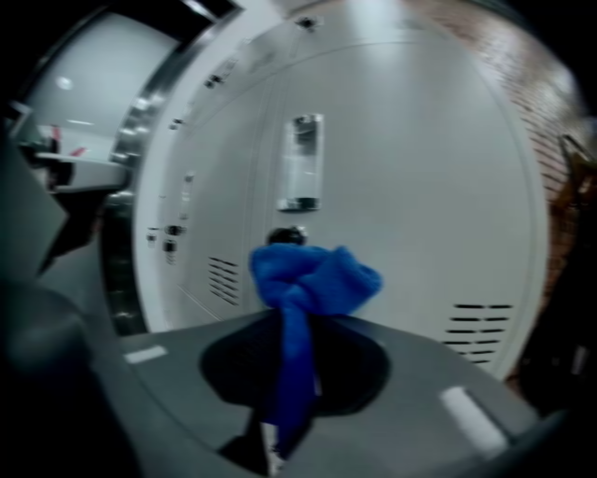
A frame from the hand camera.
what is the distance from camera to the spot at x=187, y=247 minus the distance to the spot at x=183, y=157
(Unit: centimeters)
roughly -5.1 cm
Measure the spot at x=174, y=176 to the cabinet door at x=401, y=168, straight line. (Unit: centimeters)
roughly 54.6 cm
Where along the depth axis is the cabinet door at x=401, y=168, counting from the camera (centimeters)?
roughly 8.8 cm
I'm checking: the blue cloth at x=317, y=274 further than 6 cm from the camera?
yes
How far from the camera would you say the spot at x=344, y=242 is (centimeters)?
roughly 10.9 cm
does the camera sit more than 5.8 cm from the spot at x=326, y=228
yes
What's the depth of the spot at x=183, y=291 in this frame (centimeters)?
roughly 28.2 cm
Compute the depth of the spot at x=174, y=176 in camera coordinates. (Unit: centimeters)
roughly 33.4 cm
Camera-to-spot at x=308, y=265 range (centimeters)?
roughly 9.9 cm
